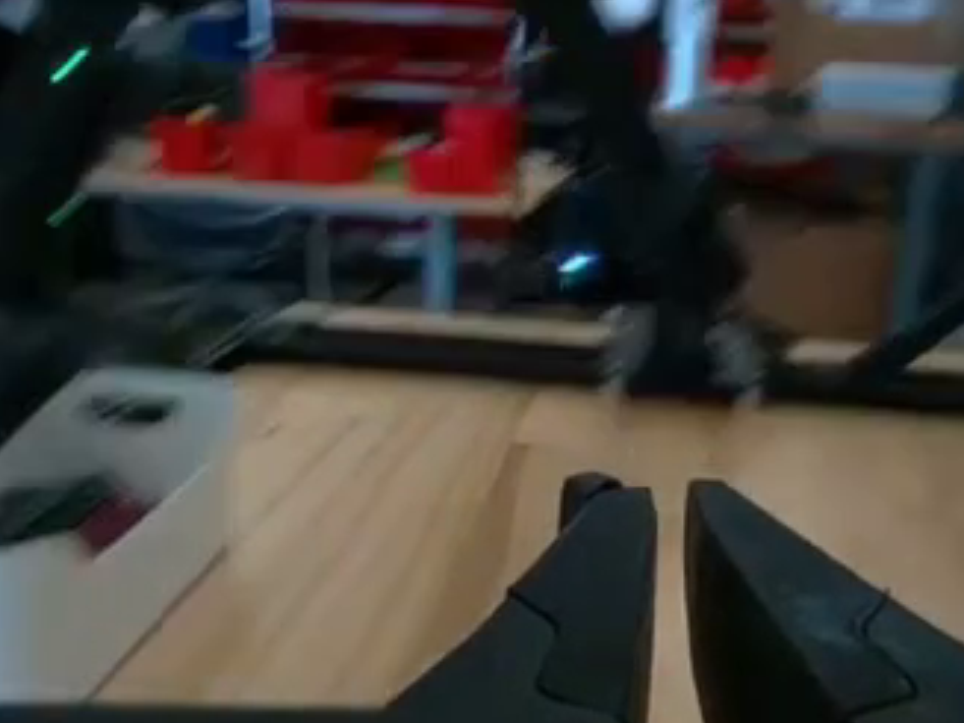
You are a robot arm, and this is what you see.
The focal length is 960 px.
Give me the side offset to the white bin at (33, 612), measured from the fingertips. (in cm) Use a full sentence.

To line the gripper up with the white bin at (33, 612), it needs to move 22.1 cm to the left.

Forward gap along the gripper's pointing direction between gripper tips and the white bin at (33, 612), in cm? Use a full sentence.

The fingertips would come level with the white bin at (33, 612) after a forward move of 20.5 cm.

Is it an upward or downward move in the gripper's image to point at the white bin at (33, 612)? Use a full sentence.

In my own camera frame, to point at the white bin at (33, 612) I have to go down.

